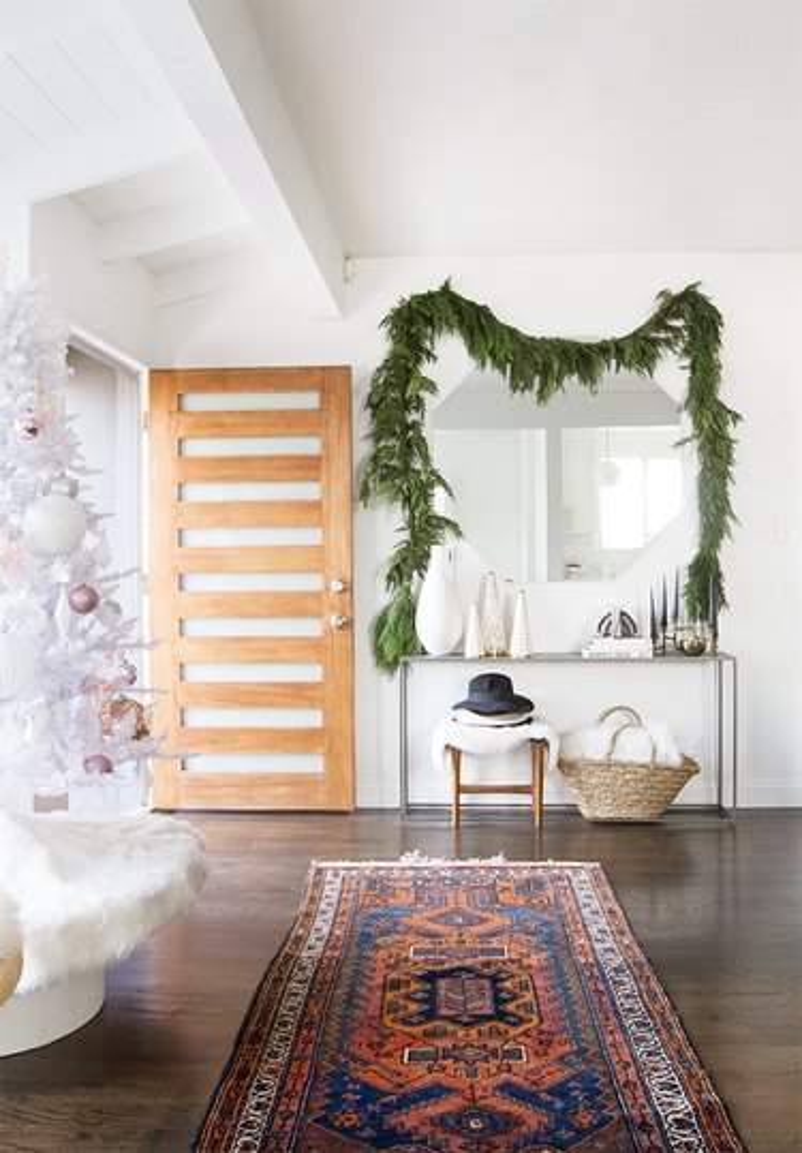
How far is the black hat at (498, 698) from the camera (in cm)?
425.8
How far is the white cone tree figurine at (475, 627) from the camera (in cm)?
440.6
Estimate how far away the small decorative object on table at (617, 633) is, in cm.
436.3
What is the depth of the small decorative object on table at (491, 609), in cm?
445.7
